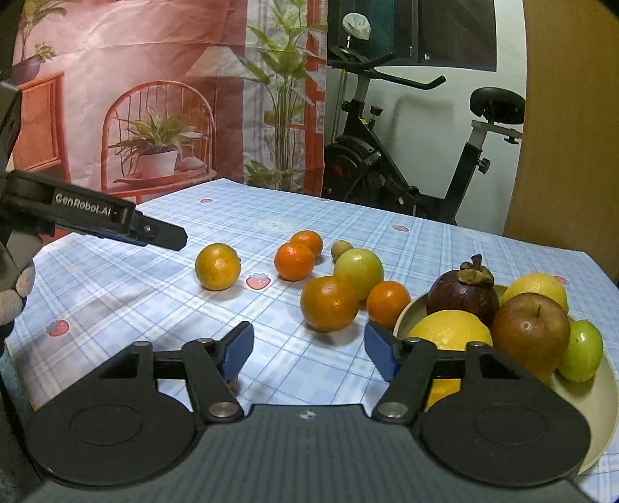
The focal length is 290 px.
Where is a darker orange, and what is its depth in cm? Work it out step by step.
Position in the image: (329, 304)
Opposite edges: (301, 310), (357, 297)
Size in the image = sqrt((357 - 301)^2 + (310 - 297)^2) = 57 px
Physical size: about 4.3 cm
Depth = focal length * physical size / size in the image = 290 * 4.3 / 57 = 21.9 cm
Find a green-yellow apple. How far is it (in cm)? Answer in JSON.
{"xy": [358, 267], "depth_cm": 23.8}
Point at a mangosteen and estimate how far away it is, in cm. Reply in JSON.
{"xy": [462, 296], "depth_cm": 17.5}
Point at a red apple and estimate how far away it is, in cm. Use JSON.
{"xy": [530, 332], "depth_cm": 12.9}
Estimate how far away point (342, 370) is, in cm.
18.1
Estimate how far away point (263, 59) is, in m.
0.90
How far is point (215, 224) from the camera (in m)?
0.41
